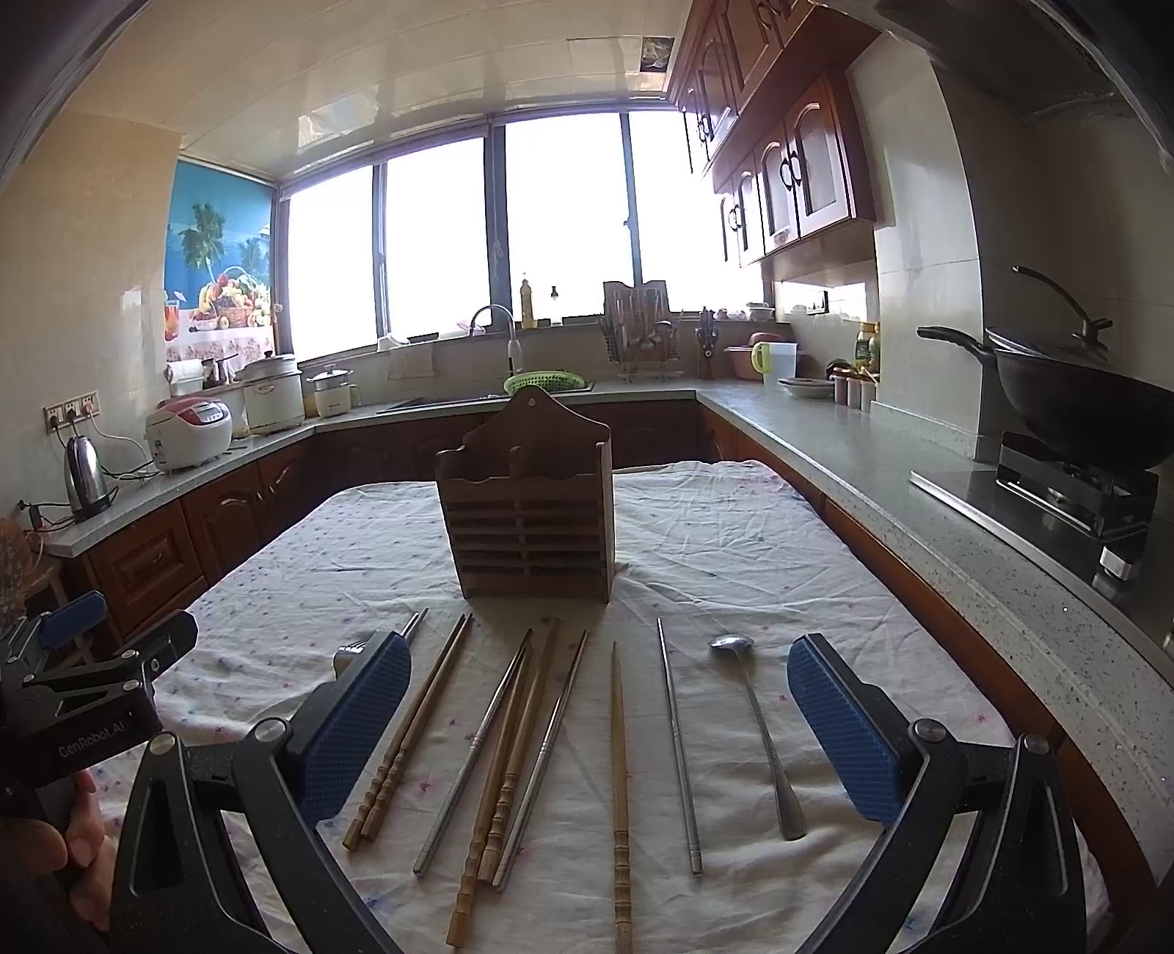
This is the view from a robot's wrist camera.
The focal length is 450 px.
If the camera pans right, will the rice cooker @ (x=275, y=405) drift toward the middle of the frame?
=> no
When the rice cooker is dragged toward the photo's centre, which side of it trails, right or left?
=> left
